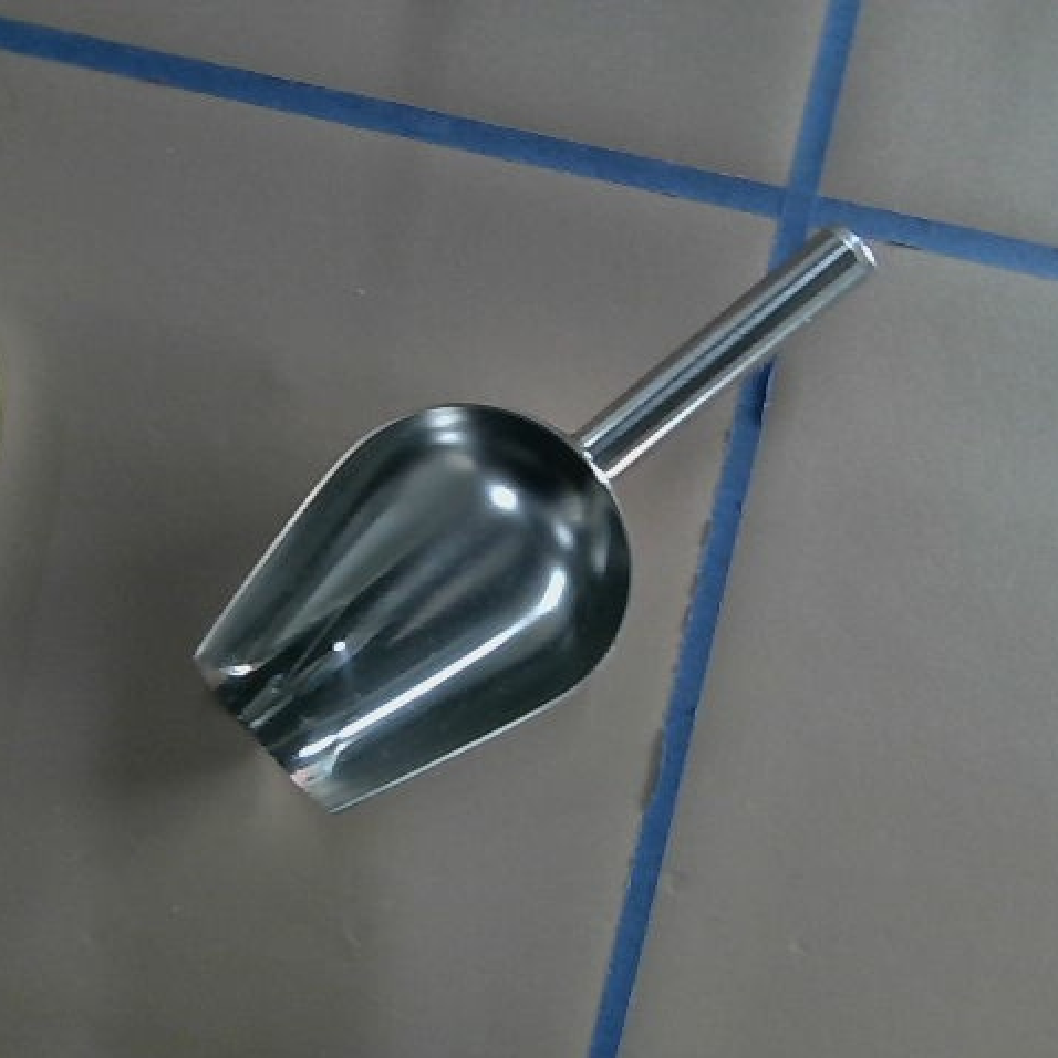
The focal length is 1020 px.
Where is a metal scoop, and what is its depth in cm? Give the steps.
Pixel: (443, 587)
Opposite edges: (267, 747), (829, 232)
Size in the image = √((829 − 267)² + (747 − 232)²) = 762 px
Actual size ≈ 23.1 cm
Distance = focal length × actual size / size in the image = 1020 × 23.1 / 762 = 30.9 cm
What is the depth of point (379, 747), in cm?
32.4
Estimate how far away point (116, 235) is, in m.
0.335
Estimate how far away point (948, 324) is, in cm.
33.6
